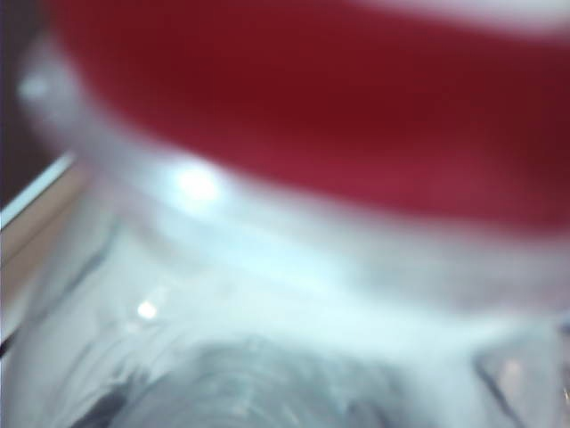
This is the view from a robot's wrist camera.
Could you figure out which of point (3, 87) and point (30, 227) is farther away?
That's point (30, 227).
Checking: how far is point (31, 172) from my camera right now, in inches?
Somewhere near 15.5 inches.
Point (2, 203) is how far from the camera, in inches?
Depth: 15.4 inches.
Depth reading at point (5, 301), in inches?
Point (5, 301) sits about 13.7 inches away.
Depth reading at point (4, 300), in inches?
I'd say 13.8 inches.
